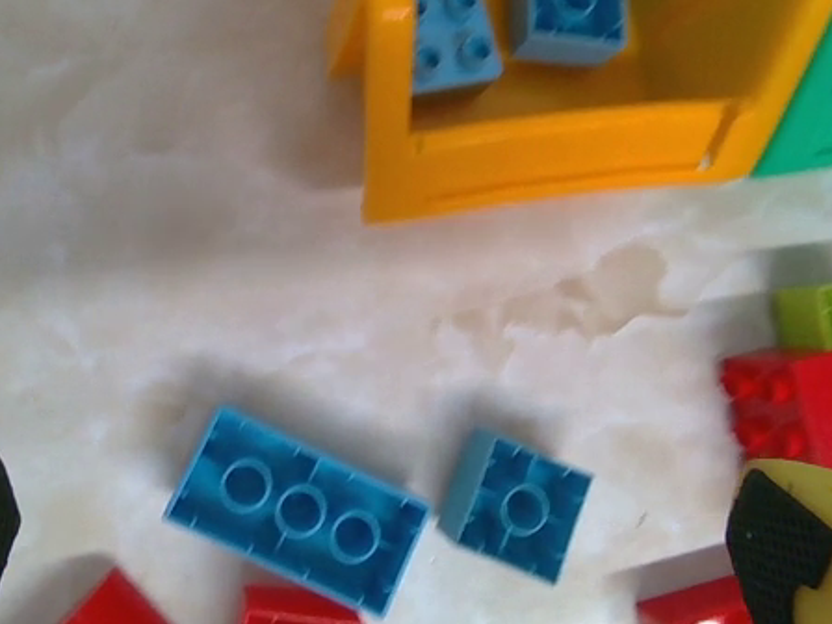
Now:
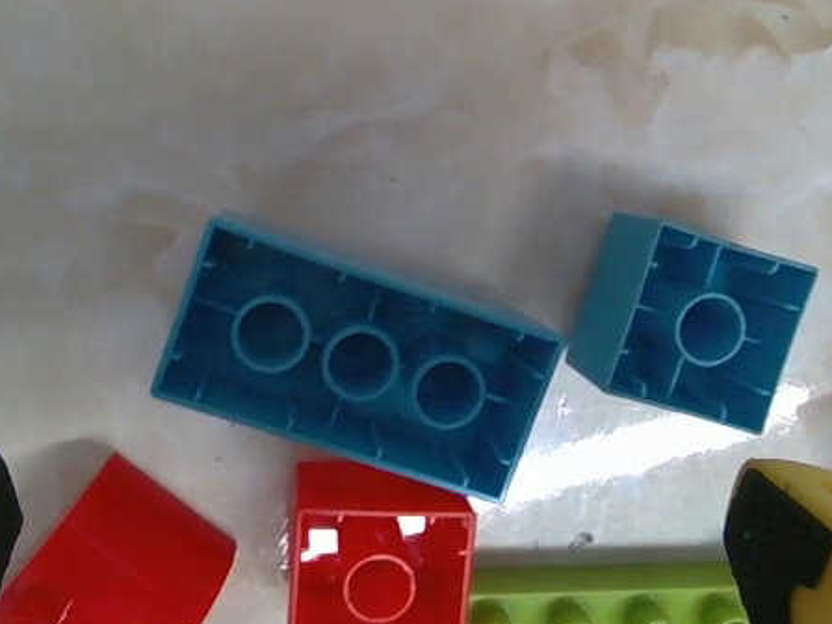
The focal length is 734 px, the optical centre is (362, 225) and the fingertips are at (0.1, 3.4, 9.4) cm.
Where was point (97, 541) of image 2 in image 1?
out of view
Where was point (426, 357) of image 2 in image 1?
[342, 511]
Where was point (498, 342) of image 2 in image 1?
[391, 506]
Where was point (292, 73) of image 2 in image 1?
[276, 315]
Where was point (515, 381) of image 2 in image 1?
[399, 534]
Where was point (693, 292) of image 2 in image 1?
[515, 483]
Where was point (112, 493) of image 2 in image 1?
[110, 595]
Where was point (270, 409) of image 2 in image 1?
[237, 537]
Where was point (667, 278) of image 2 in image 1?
[505, 474]
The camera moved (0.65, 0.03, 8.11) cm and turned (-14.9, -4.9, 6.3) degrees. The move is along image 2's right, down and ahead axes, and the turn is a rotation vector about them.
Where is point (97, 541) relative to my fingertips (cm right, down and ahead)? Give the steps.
In image 1: out of view, so can't triangulate
Depth by eye ~ 13.1 cm
Right of the camera = (x - centre x) * depth / focal length = (97 - 362) * 13.1 / 734 = -4.7 cm
Down from the camera = (y - centre y) * depth / focal length = (541 - 225) * 13.1 / 734 = 5.6 cm
From the fingertips = (right, down, depth) - fingertips = (-4.7, 5.6, 13.1) - (0.1, 3.4, 9.4) = (-4.8, 2.2, 3.7) cm
Between the fingers? no
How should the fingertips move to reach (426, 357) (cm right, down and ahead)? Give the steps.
In image 1: (342, 511)
Lens distortion: small
With the camera's turn undone = (342, 511) rotated by (14.9, 4.9, -6.3) degrees = (424, 305)
Disparity in y = 305 - 357 = -52 px
Pixels from centre = 305 - 225 = 80 px
Depth = (focal length * move down - pixels from centre * move ahead) / disparity = (734 * 0.03 - 80 * 8.11) / (-52) = (22.02 - 648.8) / (-52) = -626.78 / (-52) = 12.1 cm
Right of the camera = (x - centre x) * depth / focal length = (426 - 362) * 12.1 / 734 = 1.1 cm
Down from the camera = (y - centre y) * depth / focal length = (357 - 225) * 12.1 / 734 = 2.2 cm
From the fingertips = (right, down, depth) - fingertips = (1.1, 2.2, 12.1) - (0.1, 3.4, 9.4) = (1.0, -1.2, 2.7) cm
Between the fingers? no
